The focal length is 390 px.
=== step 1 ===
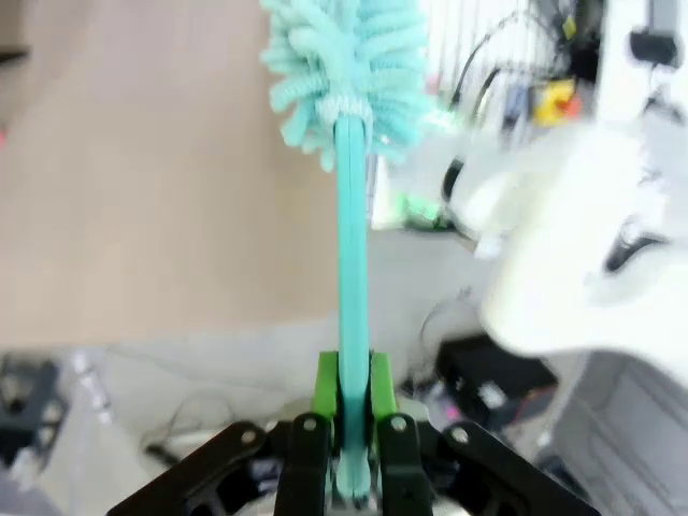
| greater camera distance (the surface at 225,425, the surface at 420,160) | the surface at 225,425 |
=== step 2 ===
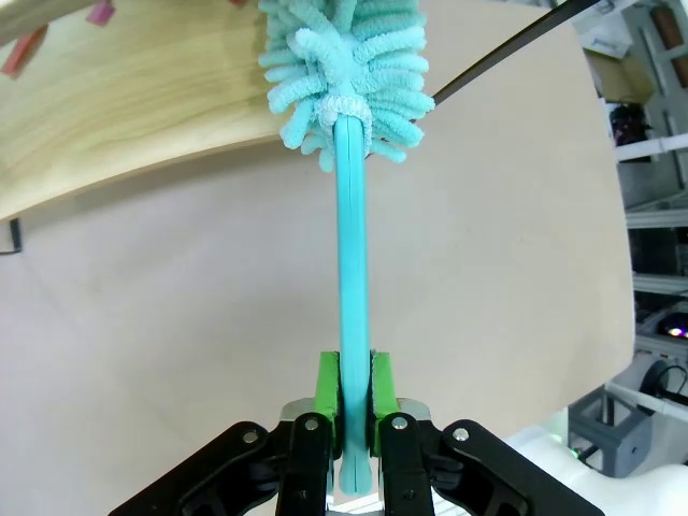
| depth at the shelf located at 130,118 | 0.2 m |
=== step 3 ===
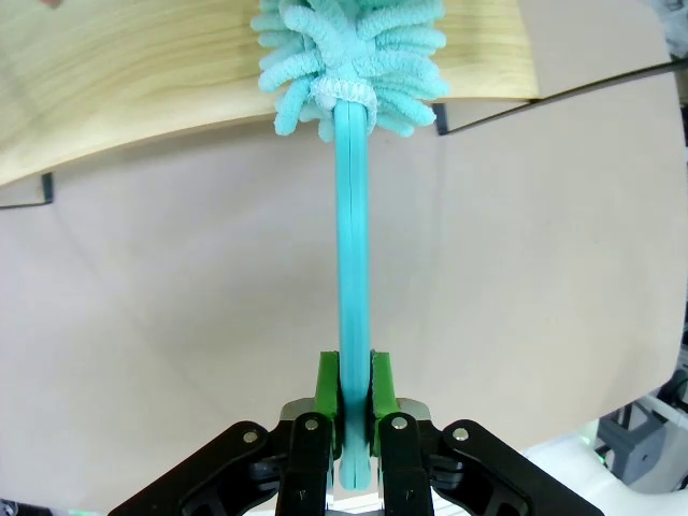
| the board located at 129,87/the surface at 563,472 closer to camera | the board located at 129,87 |
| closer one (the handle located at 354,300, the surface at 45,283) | the handle located at 354,300 |
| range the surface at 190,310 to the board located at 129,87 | 0.2 m |
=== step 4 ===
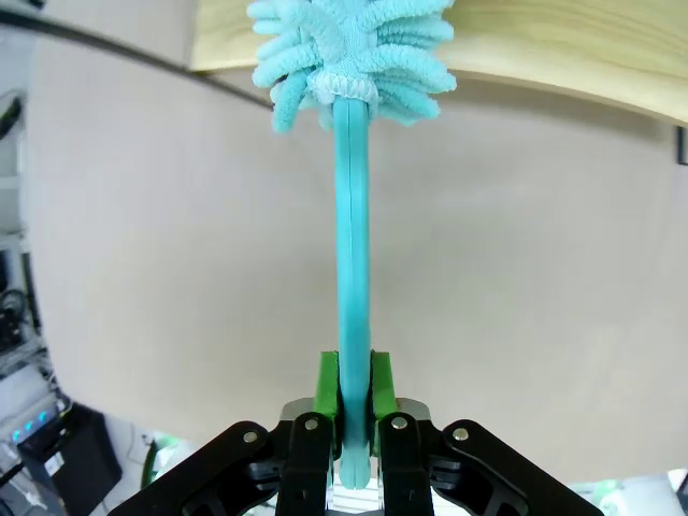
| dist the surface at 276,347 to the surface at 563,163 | 0.3 m |
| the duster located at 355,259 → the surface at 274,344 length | 0.3 m |
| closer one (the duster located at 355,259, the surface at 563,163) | the duster located at 355,259 |
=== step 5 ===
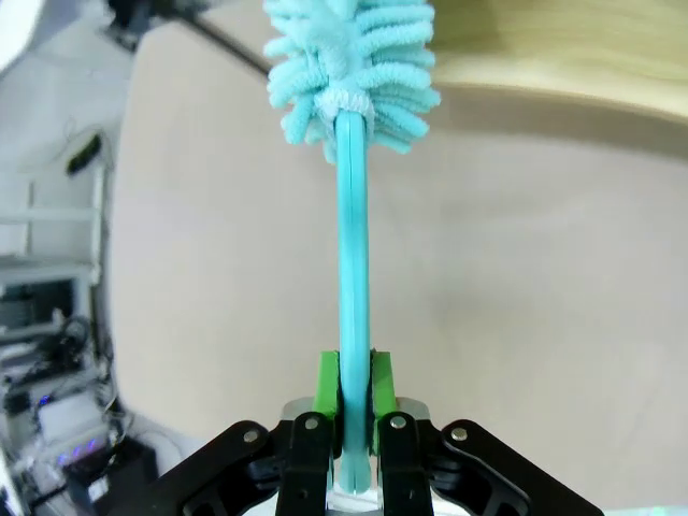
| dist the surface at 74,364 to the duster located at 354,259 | 2.1 m |
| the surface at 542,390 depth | 0.3 m |
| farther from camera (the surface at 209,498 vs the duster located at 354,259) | the duster located at 354,259 |
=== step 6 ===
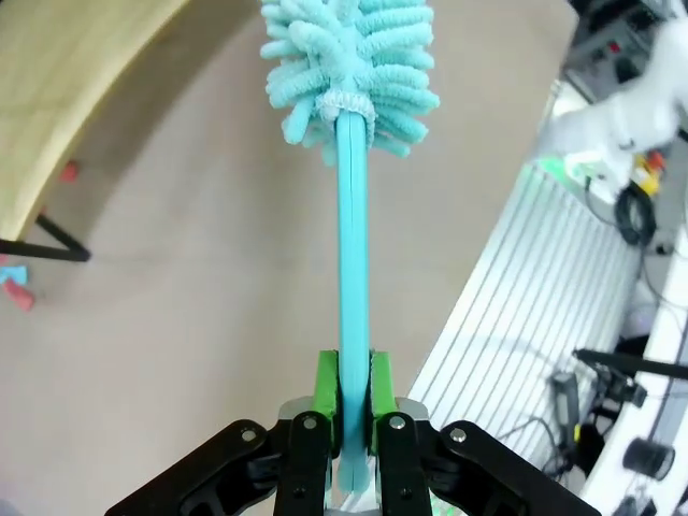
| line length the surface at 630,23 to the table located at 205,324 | 1.9 m |
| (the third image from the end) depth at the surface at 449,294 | 0.4 m |
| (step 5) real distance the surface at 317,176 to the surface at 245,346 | 0.2 m |
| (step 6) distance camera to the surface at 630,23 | 1.1 m |
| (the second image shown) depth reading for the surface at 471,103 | 0.4 m |
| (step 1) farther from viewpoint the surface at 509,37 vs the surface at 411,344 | the surface at 411,344 |
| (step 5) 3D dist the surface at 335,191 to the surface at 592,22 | 0.3 m |
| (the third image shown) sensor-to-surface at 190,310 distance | 0.3 m |
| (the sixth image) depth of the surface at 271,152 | 0.4 m |
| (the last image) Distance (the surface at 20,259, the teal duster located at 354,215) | 0.4 m |
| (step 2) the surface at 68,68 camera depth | 0.2 m |
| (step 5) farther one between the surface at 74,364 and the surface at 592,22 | the surface at 74,364 |
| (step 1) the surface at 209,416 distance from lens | 1.7 m |
